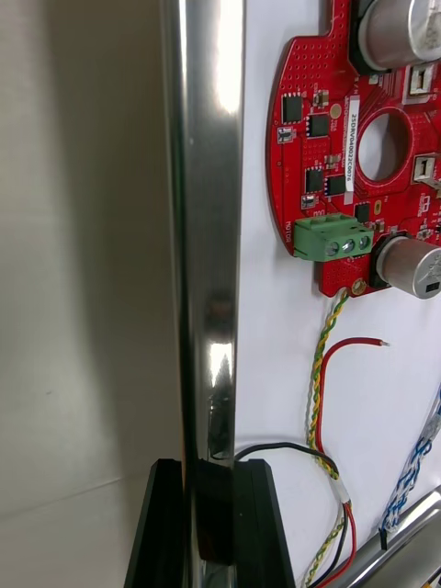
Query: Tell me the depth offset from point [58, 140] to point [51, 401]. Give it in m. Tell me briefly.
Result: About 0.022 m further away.
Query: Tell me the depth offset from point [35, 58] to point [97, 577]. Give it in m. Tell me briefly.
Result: About 0.065 m further away.
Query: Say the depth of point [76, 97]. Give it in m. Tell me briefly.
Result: That's 0.085 m.
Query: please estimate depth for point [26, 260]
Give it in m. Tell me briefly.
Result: The camera is 0.091 m from point [26, 260].
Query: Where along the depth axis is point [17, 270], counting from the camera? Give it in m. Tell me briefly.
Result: 0.091 m, roughly.
